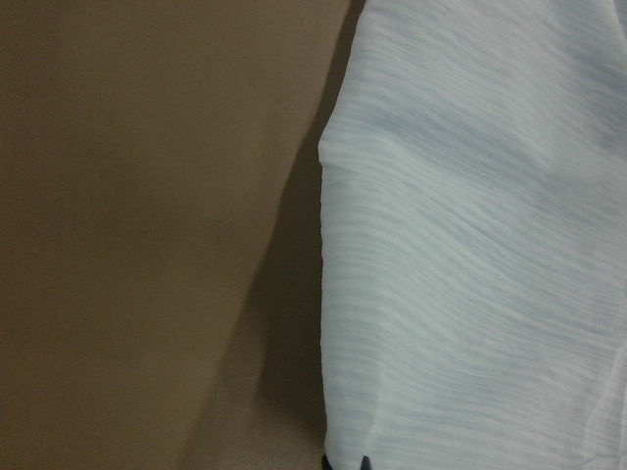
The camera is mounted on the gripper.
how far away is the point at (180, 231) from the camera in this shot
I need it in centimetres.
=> 19.3 centimetres or so.
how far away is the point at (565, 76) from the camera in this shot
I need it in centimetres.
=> 24.0 centimetres or so.
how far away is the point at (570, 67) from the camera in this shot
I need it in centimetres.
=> 24.1 centimetres or so.
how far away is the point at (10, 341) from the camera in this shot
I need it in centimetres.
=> 17.6 centimetres or so.
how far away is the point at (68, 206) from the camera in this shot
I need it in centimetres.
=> 18.2 centimetres or so.
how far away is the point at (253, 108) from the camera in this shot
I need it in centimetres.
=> 20.0 centimetres or so.
